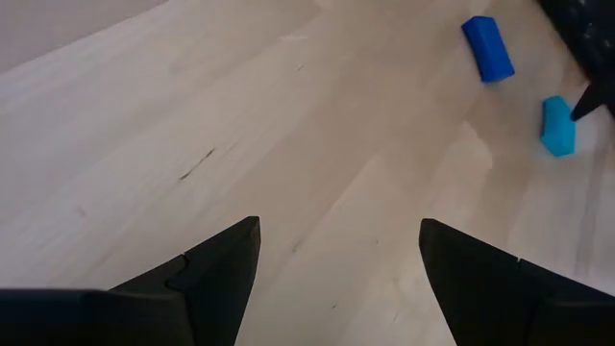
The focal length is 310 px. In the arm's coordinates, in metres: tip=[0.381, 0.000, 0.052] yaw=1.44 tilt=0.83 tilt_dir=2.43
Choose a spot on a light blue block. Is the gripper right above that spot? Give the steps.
Light blue block: at (556, 125)
Going straight down, the gripper lands at: (270, 245)
Offset right in the image ≈ 0.324 m
Offset up in the image ≈ 0.142 m
Image right, in the arm's axes = (cos(yaw), sin(yaw)) = (cos(1.44), sin(1.44)) = (0.130, 0.991)
Image up, in the arm's axes = (-sin(yaw), cos(yaw)) = (-0.991, 0.130)
Move = offset right · image right + offset up · image up = 0.324 · (0.130, 0.991) + 0.142 · (-0.991, 0.130) = (-0.099, 0.340) m
Goal = tip + move = (0.381, 0.000) + (-0.099, 0.340) = (0.282, 0.340) m
Distance to move = √((-0.099)² + 0.340²) = 0.354 m
Lined up (within 0.02 m)? 0.354 ≥ 0.02, so no
